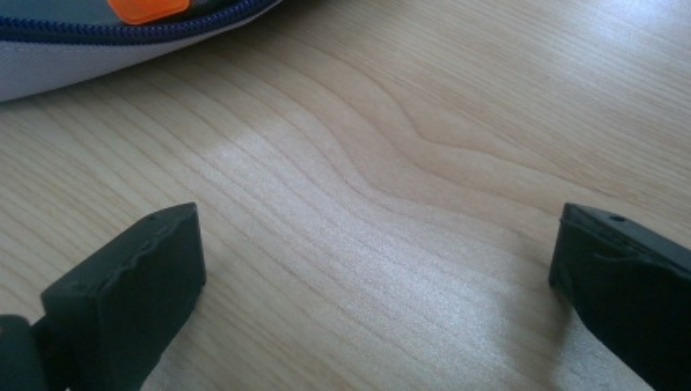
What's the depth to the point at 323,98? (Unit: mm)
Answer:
Roughly 125 mm
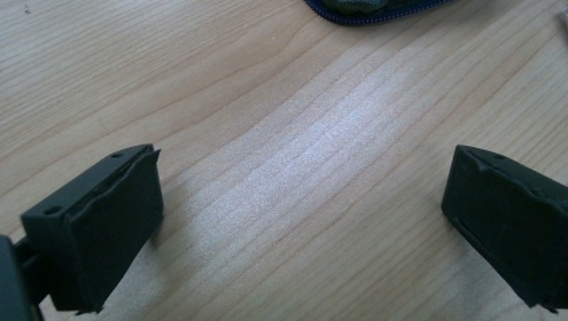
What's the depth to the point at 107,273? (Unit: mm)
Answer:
Roughly 64 mm
